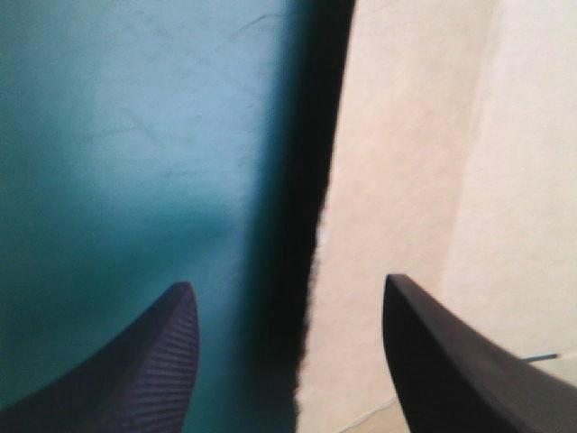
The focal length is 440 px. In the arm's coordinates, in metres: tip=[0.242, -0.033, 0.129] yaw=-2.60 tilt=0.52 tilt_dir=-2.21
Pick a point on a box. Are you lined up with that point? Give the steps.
Box: at (424, 162)
Where the gripper would land: (215, 254)
Offset right in the image ≈ 0.100 m
Offset up in the image ≈ 0.029 m
Image right, in the arm's axes = (cos(yaw), sin(yaw)) = (cos(-2.60), sin(-2.60)) = (-0.857, -0.516)
Image up, in the arm's axes = (-sin(yaw), cos(yaw)) = (0.516, -0.857)
Move = offset right × image right + offset up × image up = 0.100 × (-0.857, -0.516) + 0.029 × (0.516, -0.857) = (-0.071, -0.076) m
Target = tip + move = (0.242, -0.033) + (-0.071, -0.076) = (0.171, -0.109) m
Distance to move = √((-0.071)² + (-0.076)²) = 0.104 m
Lined up (within 0.02 m)? 0.104 ≥ 0.02, so no
